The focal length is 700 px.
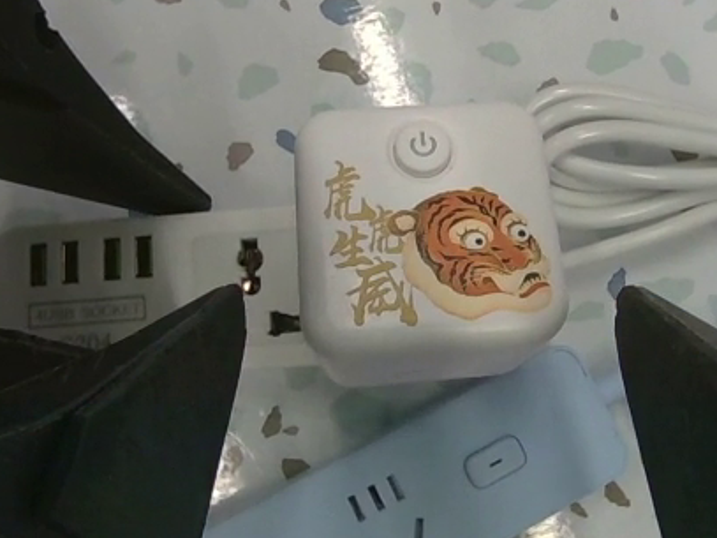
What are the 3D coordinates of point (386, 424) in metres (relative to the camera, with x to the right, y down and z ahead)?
(0.010, 0.052, 0.238)

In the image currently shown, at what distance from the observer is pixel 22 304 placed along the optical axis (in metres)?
0.218

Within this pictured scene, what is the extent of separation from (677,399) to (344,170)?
8.1 cm

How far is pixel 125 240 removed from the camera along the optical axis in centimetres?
21.8

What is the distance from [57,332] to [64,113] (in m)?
0.074

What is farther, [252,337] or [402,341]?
[252,337]

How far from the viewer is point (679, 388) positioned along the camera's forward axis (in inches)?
4.30

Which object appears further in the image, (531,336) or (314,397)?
(314,397)

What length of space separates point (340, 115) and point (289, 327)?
0.078 m

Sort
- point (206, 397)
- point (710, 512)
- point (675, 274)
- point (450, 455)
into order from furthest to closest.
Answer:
point (675, 274) > point (450, 455) > point (206, 397) > point (710, 512)

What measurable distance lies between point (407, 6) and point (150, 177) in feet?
0.380

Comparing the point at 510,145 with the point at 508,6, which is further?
the point at 508,6

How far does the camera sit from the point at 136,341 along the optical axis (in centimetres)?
11.7

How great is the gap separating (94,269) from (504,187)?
132 millimetres

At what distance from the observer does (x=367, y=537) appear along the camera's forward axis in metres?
0.209

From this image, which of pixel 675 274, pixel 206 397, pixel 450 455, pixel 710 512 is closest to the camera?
pixel 710 512

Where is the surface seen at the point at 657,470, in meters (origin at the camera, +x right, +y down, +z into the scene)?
(0.054, 0.036, 0.121)

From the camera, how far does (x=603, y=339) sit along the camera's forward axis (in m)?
0.236

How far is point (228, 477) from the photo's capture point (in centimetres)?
24.0

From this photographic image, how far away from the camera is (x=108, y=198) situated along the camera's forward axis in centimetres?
21.3

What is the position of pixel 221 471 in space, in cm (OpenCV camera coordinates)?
(-4.5, 6.6, 24.0)

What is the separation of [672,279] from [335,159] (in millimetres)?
146

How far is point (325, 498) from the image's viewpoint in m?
0.210
